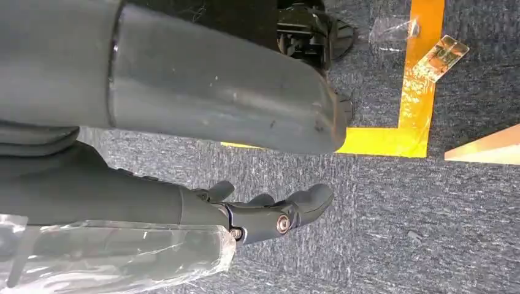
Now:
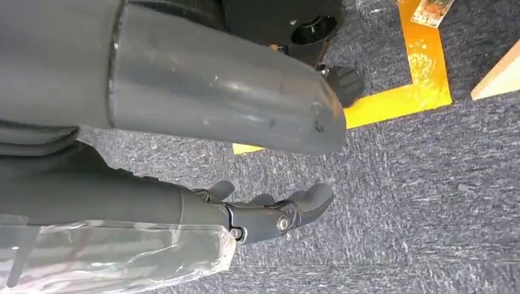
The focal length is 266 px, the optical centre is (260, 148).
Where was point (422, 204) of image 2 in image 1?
[373, 239]
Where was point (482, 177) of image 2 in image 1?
[431, 231]
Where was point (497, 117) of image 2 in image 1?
[459, 181]
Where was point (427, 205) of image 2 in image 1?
[378, 241]
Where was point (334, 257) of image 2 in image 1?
[285, 263]
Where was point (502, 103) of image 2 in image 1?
[468, 171]
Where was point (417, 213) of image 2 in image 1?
[367, 245]
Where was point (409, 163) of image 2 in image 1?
[373, 200]
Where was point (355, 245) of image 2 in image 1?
[307, 258]
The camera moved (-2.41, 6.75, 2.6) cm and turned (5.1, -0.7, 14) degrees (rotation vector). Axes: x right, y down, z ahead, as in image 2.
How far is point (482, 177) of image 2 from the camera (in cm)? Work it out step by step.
Same point in image 1: (431, 231)
Lens distortion: small
With the camera's turn undone = (431, 231) rotated by (-5.1, 0.7, -14) degrees = (459, 212)
Parallax in y = 212 - 177 = 35 px
Pixels from centre = 212 - 148 = 64 px
Depth = (focal length * move down - pixels from centre * move ahead) / parallax = (266 * 6.75 - 64 * 2.6) / 35 = (1795.5 - 166.4) / 35 = 1629.1 / 35 = 46.5 cm
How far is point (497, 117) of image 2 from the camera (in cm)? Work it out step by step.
Same point in image 1: (459, 181)
Lens distortion: small
With the camera's turn undone = (459, 181) rotated by (-5.1, 0.7, -14) degrees = (471, 155)
Parallax in y = 155 - 117 = 38 px
Pixels from centre = 155 - 148 = 7 px
Depth = (focal length * move down - pixels from centre * move ahead) / parallax = (266 * 6.75 - 7 * 2.6) / 38 = (1795.5 - 18.2) / 38 = 1777.3 / 38 = 46.8 cm
